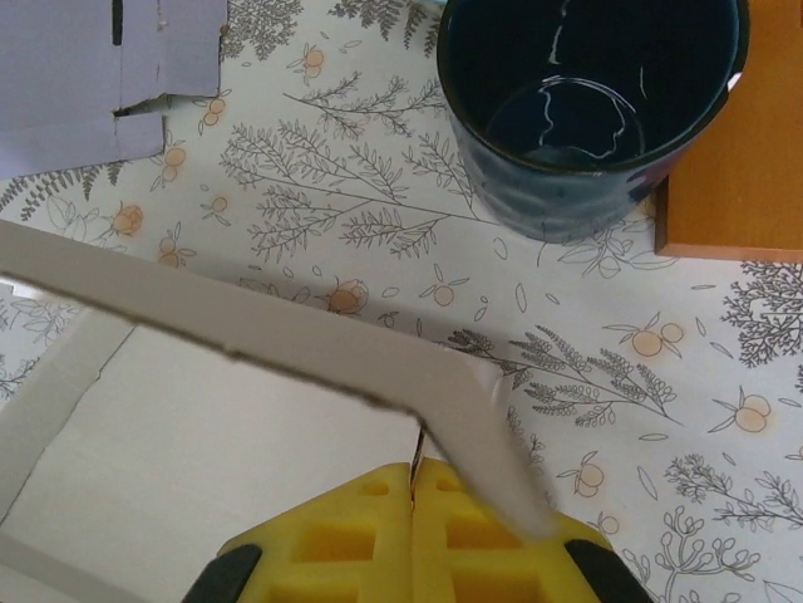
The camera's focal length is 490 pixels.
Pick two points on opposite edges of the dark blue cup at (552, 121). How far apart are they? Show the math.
Physical size ≈ 7.2 cm
Opposite edges: (452, 121), (710, 121)
Size in the image = 710 - 452 = 258 px
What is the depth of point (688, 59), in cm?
15.9
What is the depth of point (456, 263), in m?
0.230
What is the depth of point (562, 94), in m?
0.221
